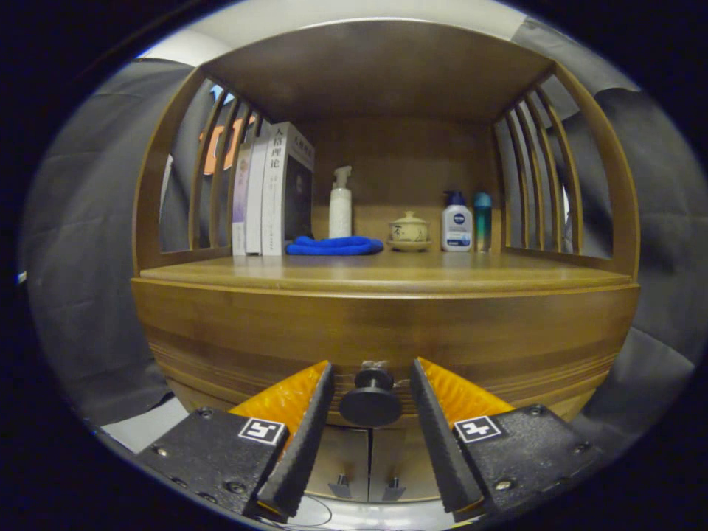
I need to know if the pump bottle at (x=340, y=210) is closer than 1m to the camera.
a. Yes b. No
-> a
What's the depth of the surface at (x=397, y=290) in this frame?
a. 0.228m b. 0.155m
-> b
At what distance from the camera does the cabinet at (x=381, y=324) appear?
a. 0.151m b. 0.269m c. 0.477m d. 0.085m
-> a
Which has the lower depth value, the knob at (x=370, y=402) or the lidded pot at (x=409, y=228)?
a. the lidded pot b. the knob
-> b
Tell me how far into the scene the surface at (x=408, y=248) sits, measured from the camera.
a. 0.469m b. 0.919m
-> a
